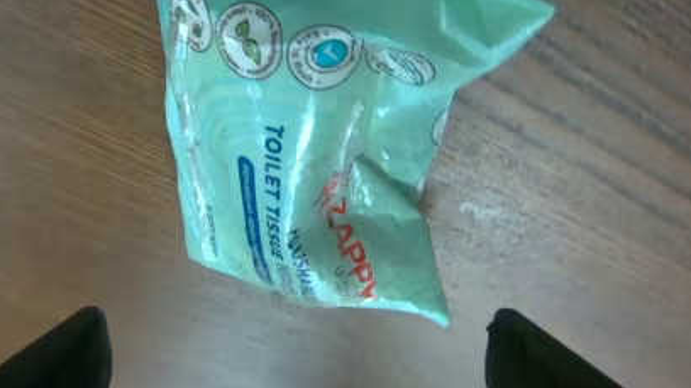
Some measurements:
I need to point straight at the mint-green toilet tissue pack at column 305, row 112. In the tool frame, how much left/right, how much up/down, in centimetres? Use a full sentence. The alignment correction needed for the mint-green toilet tissue pack at column 305, row 112 in the gripper's own frame is 0.3 centimetres right and 3.0 centimetres up.
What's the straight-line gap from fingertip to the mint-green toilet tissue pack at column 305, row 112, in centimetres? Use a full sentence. The separation between the fingertips and the mint-green toilet tissue pack at column 305, row 112 measures 4.2 centimetres.
